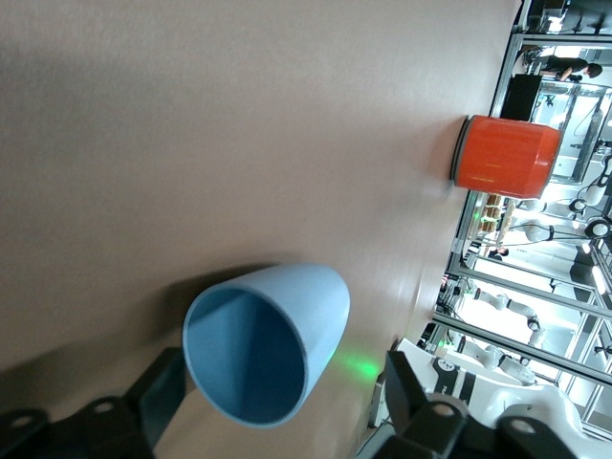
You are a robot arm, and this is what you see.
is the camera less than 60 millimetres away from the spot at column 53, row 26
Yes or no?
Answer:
No.
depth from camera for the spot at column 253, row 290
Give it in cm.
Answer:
~18.5 centimetres.
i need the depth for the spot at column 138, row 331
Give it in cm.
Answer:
~17.9 centimetres.
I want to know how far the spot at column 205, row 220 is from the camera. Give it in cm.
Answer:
~19.9 centimetres.
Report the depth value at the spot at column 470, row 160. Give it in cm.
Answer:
~89.6 centimetres.
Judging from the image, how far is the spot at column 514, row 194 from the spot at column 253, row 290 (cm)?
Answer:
~89.7 centimetres.
